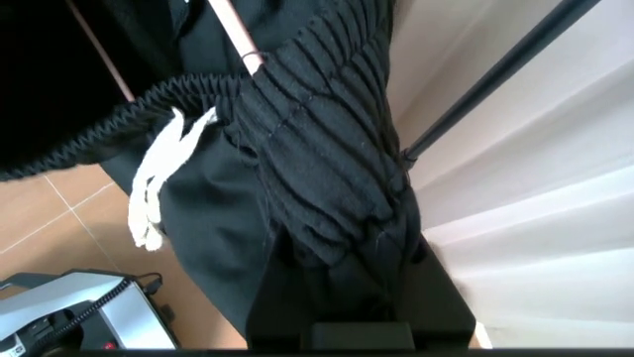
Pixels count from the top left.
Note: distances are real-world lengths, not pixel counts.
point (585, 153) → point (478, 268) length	56.5cm.
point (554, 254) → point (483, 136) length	32.3cm.
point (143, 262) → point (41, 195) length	43.1cm.
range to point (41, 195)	111.1cm.
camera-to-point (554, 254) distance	73.7cm.
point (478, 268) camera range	100.5cm.
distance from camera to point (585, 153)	54.5cm.
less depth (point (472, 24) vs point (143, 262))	Point (472, 24).
